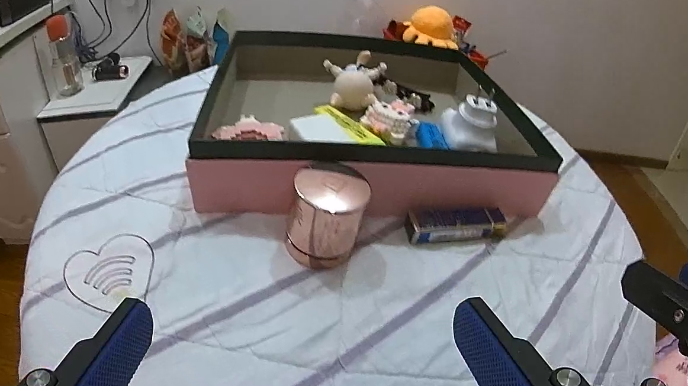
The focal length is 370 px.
Q1. To centre the flat blue tin near (455, 224) in a zoomed-in view, which direction should the view window pan, left or right?
A) right
B) left
A1. A

Q2. Which direction, right or left, is a sideways-moving arm going if it passes over the rose-gold cylinder jar before the white bottle near (472, 123)?
A) right
B) left
A2. A

Q3. Suppose the flat blue tin near (455, 224) gets flicked horizontally so it leaves the picture as soon as possible. Does it go right or left?
A) right
B) left
A3. A

Q4. For the white bottle near (472, 123) to come early in a sideways sweep across the picture, which side should the sweep start on, right or left?
A) left
B) right
A4. B

Q5. After mirroring the image top-to-bottom, which would appear higher, the rose-gold cylinder jar or the white bottle near (472, 123)?
A) the white bottle
B) the rose-gold cylinder jar
A5. B

Q6. Discarding the one that sits higher in the picture, which of the rose-gold cylinder jar or the white bottle near (472, 123) is kept?
A) the white bottle
B) the rose-gold cylinder jar
A6. B

